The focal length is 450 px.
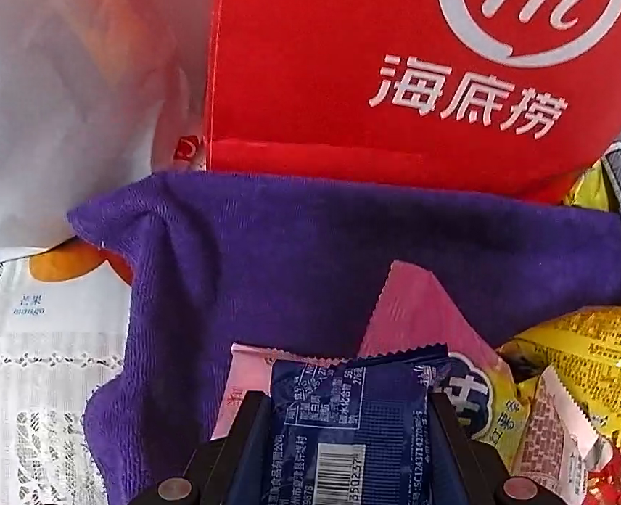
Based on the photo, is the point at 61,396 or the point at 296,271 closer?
the point at 61,396

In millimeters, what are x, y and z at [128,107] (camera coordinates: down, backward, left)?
(-63, -173, 78)

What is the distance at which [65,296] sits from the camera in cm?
18.4

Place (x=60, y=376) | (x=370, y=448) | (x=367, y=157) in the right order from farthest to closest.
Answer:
(x=367, y=157) > (x=60, y=376) > (x=370, y=448)

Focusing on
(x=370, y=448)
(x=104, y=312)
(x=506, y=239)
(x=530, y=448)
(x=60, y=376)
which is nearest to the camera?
(x=370, y=448)

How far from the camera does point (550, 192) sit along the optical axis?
0.806 feet

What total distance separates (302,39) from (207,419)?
146 millimetres

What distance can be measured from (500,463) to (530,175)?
190 millimetres

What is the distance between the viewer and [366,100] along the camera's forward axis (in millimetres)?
179

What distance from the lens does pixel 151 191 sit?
177mm

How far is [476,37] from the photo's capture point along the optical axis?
0.15m

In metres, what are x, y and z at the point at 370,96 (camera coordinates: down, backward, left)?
(-0.065, -0.177, -0.024)

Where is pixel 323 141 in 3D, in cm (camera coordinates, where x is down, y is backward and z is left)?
(-5.0, -19.7, -0.6)

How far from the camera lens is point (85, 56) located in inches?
5.33

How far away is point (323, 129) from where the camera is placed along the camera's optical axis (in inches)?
7.52

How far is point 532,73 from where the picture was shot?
0.17 metres

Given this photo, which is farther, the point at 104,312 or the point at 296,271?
the point at 296,271

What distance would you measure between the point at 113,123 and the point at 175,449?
0.13m

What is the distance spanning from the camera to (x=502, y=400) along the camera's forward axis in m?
0.13

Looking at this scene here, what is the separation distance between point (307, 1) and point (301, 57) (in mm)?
25

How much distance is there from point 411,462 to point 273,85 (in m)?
0.14

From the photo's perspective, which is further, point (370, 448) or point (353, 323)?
point (353, 323)

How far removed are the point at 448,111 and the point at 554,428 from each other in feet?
0.47
